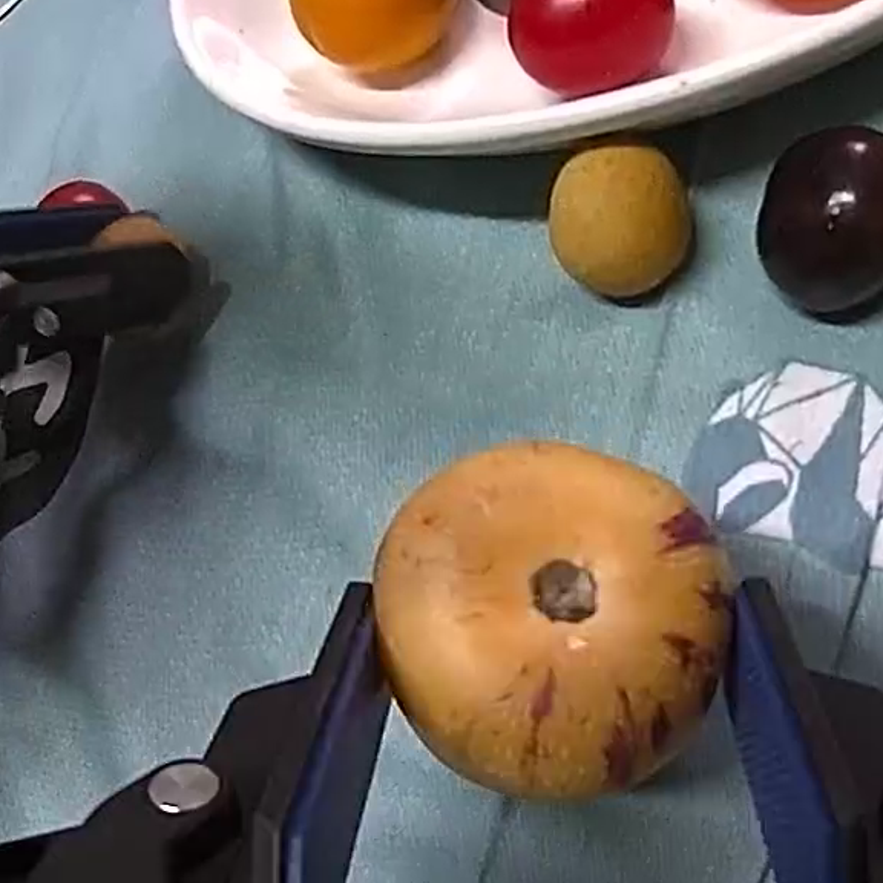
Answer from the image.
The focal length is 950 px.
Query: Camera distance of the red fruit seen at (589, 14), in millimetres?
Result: approximately 167 mm
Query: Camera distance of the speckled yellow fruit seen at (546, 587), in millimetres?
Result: approximately 104 mm
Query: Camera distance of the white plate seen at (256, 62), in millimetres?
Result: approximately 218 mm
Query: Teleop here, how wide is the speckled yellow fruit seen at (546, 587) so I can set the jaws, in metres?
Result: approximately 0.042 m
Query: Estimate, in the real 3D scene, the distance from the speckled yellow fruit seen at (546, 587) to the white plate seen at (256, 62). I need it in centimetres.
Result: approximately 17.0 cm
